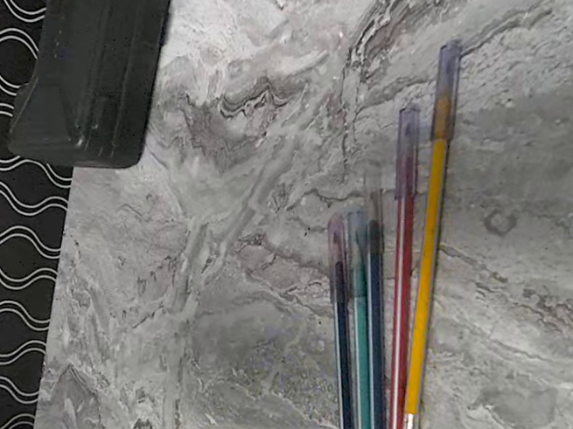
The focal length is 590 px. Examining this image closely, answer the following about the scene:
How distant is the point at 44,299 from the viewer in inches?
25.93

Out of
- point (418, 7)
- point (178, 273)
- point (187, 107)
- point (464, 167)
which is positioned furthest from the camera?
point (187, 107)

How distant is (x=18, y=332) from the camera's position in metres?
0.632

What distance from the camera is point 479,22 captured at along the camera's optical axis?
12.81 inches

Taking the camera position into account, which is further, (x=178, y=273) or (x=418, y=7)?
(x=178, y=273)

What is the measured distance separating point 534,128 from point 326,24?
15.9 centimetres

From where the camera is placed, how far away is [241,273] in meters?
0.406

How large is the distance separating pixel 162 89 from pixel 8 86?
23.5 cm

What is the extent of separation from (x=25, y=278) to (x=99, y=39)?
0.290 meters

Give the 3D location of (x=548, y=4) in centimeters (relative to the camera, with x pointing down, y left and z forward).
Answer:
(-8.9, -11.7, 30.3)

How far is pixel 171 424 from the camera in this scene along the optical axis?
424mm

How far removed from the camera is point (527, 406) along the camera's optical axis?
0.873ft

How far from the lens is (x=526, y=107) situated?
298 mm

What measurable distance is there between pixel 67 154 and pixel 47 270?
0.690 feet

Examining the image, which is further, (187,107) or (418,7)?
(187,107)

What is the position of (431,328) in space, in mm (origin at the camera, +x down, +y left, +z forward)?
(55, -70, 304)

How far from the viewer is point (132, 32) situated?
0.514 metres

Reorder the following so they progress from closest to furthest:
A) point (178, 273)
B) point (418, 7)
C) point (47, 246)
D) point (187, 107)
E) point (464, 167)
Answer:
1. point (464, 167)
2. point (418, 7)
3. point (178, 273)
4. point (187, 107)
5. point (47, 246)

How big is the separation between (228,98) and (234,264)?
12.4 centimetres

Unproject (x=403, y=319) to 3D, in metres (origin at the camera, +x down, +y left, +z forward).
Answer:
(0.051, -0.057, 0.310)

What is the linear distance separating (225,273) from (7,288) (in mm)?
346

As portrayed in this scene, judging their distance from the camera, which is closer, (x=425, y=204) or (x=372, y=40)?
(x=425, y=204)

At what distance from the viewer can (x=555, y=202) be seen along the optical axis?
0.279m
